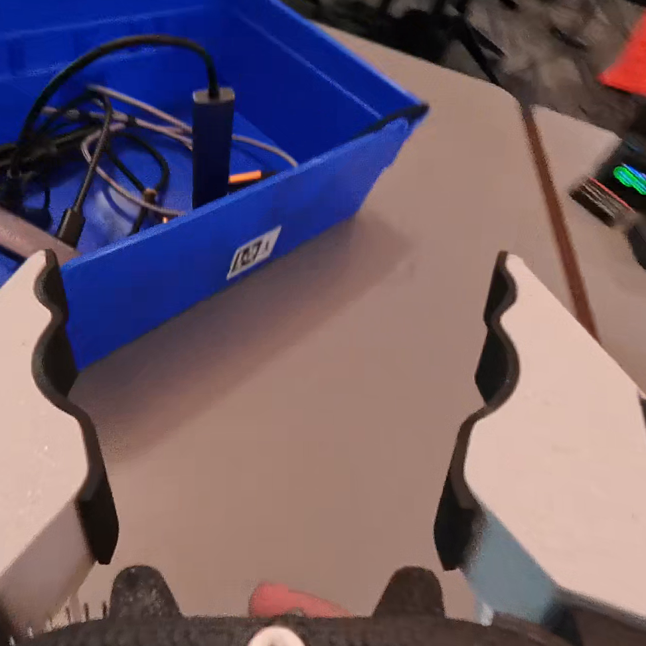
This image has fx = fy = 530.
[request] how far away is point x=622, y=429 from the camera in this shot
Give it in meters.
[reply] ~0.084 metres
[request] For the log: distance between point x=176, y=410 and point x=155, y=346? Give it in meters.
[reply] ~0.043 metres
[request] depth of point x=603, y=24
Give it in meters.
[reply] ~3.748 metres
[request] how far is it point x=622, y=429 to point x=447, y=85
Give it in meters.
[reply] ~0.653 metres
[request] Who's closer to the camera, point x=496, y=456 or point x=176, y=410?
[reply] point x=496, y=456
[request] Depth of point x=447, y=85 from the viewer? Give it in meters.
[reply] ~0.651 metres
